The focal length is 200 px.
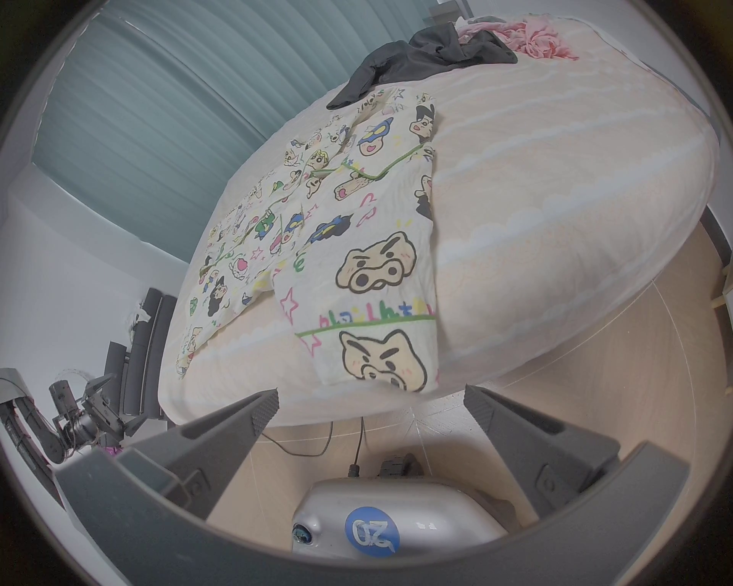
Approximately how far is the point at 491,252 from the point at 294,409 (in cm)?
23.3

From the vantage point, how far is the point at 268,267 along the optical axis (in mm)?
222

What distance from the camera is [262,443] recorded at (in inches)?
25.52

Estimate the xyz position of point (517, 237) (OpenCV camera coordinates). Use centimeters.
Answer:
(10.0, -3.7, 10.9)

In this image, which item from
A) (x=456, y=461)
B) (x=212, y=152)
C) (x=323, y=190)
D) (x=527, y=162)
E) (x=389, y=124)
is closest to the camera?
(x=527, y=162)

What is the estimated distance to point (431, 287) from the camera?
12.5cm

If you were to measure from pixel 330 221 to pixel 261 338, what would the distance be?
0.14m

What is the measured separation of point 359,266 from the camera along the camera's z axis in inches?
5.25

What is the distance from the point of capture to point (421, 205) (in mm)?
144

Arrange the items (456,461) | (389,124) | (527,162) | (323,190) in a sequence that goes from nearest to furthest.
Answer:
(527,162), (389,124), (323,190), (456,461)

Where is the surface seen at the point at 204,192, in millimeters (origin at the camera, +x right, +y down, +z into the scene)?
(-1434, -899, 1329)

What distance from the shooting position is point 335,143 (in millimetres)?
273

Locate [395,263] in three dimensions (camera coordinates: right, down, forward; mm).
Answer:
(19, -19, 126)

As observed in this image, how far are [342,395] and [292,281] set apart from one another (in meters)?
0.10

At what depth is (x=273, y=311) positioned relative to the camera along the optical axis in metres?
0.20

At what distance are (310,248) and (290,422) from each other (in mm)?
220

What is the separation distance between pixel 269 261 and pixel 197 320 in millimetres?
210

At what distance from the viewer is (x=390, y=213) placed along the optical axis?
5.94 inches

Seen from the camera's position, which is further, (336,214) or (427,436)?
(427,436)

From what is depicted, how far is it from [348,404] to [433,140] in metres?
0.29

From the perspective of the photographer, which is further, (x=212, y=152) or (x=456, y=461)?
(x=212, y=152)

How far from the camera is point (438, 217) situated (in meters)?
0.14
